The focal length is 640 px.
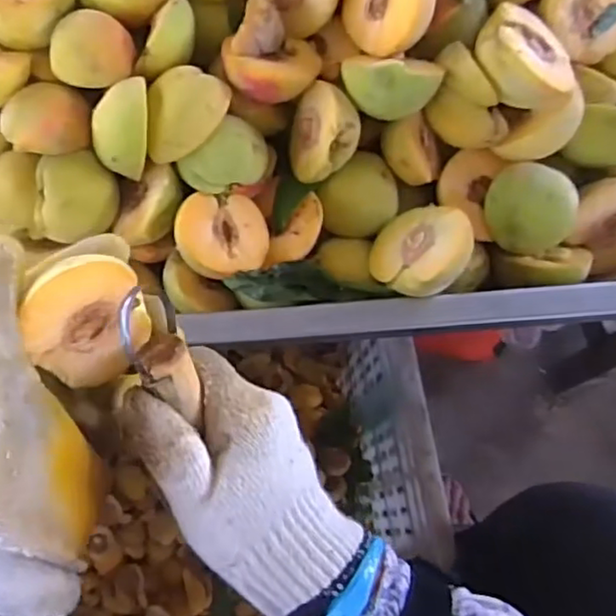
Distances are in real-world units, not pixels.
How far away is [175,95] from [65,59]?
77mm

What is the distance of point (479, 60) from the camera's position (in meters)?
0.398

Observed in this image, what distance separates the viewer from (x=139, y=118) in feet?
1.209

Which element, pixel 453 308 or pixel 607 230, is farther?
pixel 607 230

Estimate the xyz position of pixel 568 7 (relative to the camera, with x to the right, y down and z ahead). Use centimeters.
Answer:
(16.3, -19.3, 43.4)

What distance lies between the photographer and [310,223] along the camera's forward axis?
414mm

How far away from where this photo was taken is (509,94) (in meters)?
0.398

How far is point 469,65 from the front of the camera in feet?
1.322

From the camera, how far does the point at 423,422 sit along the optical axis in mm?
563

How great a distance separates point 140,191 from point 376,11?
18.3 cm

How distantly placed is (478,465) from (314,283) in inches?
25.80

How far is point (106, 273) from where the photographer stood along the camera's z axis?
26.8cm

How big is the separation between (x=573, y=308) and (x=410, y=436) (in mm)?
209

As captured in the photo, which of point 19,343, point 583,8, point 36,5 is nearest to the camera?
point 19,343

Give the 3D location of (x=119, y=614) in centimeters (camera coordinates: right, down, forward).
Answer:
(-18.4, 29.4, 60.0)

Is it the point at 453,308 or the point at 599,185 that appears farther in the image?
the point at 599,185

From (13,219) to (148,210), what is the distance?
92 mm

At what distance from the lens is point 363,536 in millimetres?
305

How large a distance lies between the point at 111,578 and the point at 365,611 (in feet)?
1.319

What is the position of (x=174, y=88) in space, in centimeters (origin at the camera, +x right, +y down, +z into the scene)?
(-8.1, -13.0, 37.4)

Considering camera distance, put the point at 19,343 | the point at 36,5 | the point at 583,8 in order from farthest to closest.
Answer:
the point at 583,8 > the point at 36,5 > the point at 19,343

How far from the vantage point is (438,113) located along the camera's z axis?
427 millimetres
